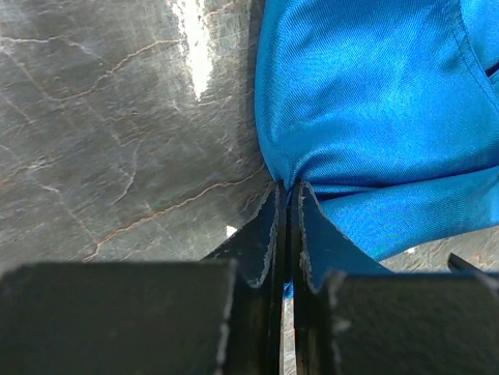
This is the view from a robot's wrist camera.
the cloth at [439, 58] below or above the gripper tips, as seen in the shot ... Above.
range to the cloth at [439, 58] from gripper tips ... 0.085 m.
